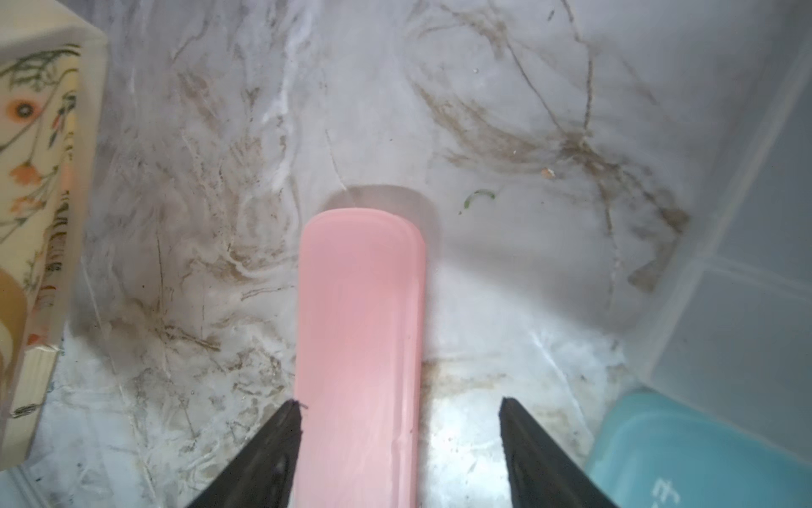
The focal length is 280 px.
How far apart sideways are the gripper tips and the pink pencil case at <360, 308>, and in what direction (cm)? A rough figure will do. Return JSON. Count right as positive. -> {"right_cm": -2}
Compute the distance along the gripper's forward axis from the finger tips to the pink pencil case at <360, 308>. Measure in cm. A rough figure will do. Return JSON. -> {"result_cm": 6}
